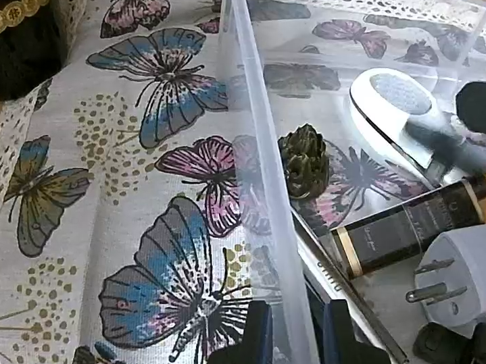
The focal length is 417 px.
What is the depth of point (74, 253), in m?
0.156
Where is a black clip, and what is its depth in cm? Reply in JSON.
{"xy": [476, 358], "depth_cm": 14.5}
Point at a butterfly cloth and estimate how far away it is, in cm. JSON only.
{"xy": [63, 192], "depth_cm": 17.2}
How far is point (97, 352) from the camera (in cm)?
13.6
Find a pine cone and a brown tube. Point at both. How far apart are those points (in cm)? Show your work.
Pine cone: pixel (303, 159), depth ≈ 18.2 cm
Brown tube: pixel (415, 226), depth ≈ 16.9 cm
Difference across the image ≈ 5.5 cm
Depth difference = 18.2 − 16.9 = 1.3 cm
Distance = √(difference across the image² + depth difference²) = √(5.5² + 1.3²) = 5.7 cm
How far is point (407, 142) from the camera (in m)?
0.190
